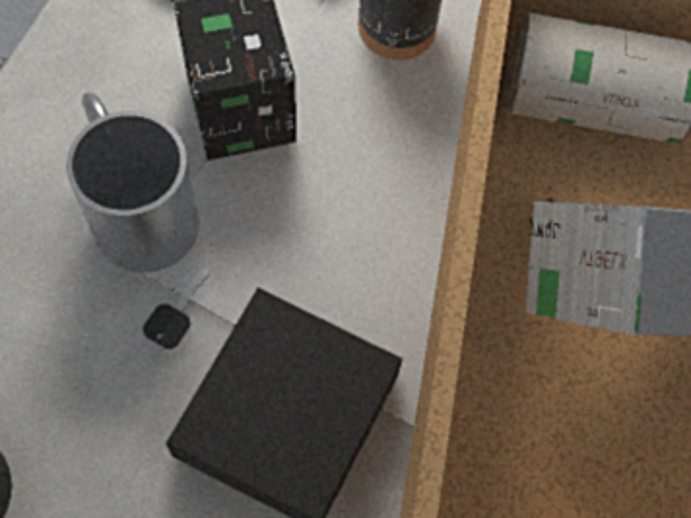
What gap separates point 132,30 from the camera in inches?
29.89

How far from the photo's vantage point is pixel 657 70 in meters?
0.679

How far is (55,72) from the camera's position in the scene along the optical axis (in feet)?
2.442

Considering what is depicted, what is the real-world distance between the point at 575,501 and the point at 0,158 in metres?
0.420

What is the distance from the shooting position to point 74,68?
29.37 inches

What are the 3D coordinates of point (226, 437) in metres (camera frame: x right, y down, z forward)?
(-0.066, 0.099, 0.615)

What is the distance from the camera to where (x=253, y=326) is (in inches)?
25.18

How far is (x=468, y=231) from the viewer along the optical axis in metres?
0.575

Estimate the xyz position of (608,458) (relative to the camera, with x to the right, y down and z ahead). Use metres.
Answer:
(0.157, 0.119, 0.650)

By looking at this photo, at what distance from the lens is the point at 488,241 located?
70.1cm

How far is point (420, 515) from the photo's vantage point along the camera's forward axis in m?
0.518
